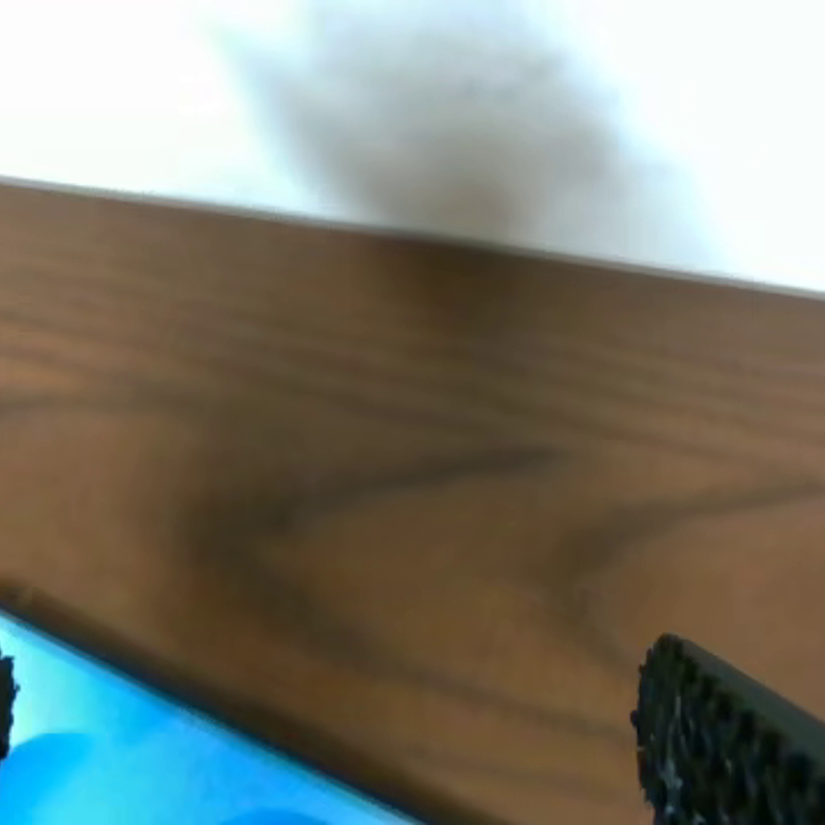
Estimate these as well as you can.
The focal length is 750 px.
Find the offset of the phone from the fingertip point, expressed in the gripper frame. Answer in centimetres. left: 4.2 centimetres / down: 7.3 centimetres / forward: 4.8 centimetres
